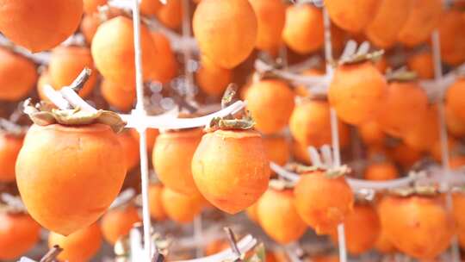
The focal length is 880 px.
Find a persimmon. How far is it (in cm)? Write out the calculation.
Location: (69, 174)
Endpoints: (34, 218), (108, 126)
Size in pixels = sqrt((108 - 34)^2 + (218 - 126)^2) = 118 px
Real size: about 8.4 cm
Depth = focal length * real size / size in pixels = 880 * 8.4 / 118 = 62.6 cm
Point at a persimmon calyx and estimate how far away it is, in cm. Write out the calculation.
Location: (71, 116)
Endpoints: (23, 110), (125, 122)
Size in pixels = sqrt((125 - 23)^2 + (122 - 110)^2) = 103 px
Real size: about 7.3 cm
Depth = focal length * real size / size in pixels = 880 * 7.3 / 103 = 62.4 cm
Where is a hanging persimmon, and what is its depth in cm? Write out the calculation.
Location: (176, 159)
Endpoints: (176, 131), (176, 190)
Size in pixels = 190 - 131 = 59 px
Real size: about 5.2 cm
Depth = focal length * real size / size in pixels = 880 * 5.2 / 59 = 77.6 cm
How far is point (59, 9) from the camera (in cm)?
66.2
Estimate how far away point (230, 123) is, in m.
0.680
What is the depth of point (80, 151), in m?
0.615
